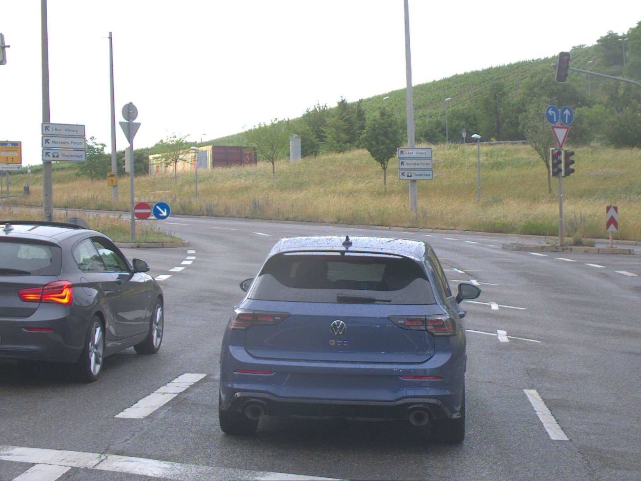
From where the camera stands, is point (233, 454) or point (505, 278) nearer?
point (233, 454)

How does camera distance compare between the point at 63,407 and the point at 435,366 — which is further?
the point at 63,407

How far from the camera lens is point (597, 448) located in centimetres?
991

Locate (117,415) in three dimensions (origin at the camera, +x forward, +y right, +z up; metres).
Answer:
(11.09, -1.64, -1.41)

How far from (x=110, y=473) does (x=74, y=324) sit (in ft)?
12.3

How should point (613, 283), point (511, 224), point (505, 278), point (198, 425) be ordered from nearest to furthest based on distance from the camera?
point (198, 425), point (613, 283), point (505, 278), point (511, 224)

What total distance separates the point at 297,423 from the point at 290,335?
57cm

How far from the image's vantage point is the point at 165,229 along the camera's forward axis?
2013 inches

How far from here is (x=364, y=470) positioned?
8.75 m

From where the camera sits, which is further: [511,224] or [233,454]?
[511,224]

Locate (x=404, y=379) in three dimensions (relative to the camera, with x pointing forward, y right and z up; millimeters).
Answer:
(8851, 544, -892)

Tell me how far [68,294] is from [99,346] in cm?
80

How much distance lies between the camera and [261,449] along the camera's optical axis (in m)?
9.12

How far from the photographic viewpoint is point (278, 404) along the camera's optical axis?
885 centimetres

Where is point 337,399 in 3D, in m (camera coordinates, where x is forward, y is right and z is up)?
(8.86, 0.11, -1.02)

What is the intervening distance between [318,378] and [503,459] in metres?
1.36

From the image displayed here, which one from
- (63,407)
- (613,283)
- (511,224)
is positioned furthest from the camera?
(511,224)

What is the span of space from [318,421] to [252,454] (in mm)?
555

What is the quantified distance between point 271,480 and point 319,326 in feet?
3.66

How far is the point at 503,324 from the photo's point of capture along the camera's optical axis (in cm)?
1983

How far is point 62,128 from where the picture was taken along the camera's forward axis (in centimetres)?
5567

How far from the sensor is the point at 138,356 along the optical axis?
1515 cm

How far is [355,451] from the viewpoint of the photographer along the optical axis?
892 centimetres
